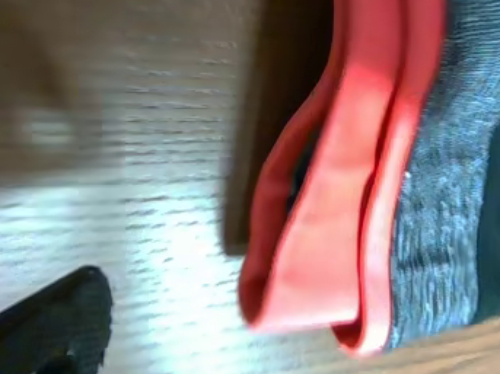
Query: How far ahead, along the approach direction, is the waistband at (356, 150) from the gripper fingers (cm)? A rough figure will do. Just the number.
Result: 3
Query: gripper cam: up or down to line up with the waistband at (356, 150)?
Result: up
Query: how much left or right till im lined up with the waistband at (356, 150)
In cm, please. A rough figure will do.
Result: 1 to the right
